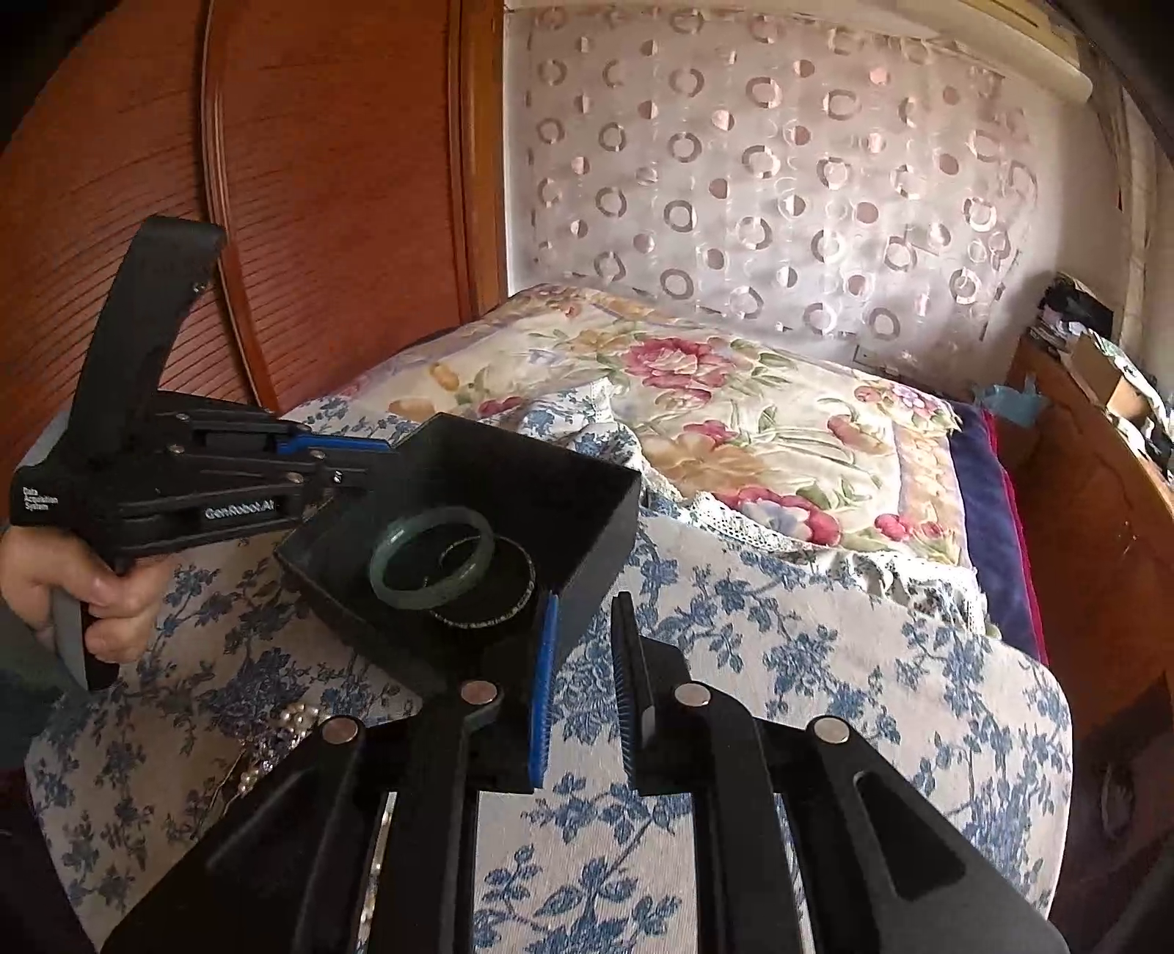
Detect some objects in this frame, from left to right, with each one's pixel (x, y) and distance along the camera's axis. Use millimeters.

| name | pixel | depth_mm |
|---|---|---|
| jade green bangle | [400, 532] | 242 |
| floral bedspread | [819, 453] | 802 |

